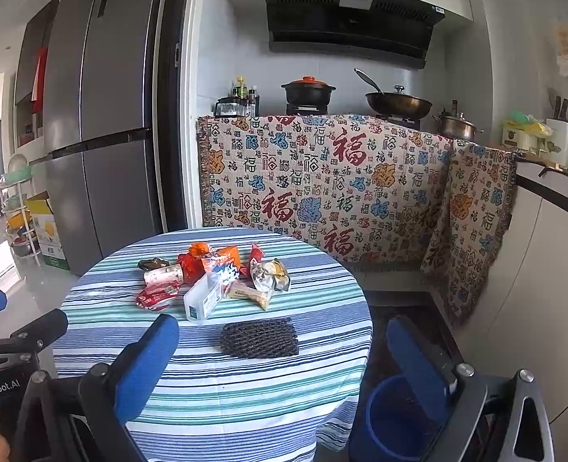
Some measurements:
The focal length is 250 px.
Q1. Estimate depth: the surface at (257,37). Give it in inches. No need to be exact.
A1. about 41 in

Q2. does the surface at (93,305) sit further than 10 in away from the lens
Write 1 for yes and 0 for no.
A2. 1

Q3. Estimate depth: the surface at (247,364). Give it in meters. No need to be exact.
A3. about 0.34 m

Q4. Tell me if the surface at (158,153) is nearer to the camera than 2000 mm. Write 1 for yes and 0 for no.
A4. 1

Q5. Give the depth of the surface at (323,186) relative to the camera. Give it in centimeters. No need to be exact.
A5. about 88 cm

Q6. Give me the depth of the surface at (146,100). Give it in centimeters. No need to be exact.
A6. about 75 cm

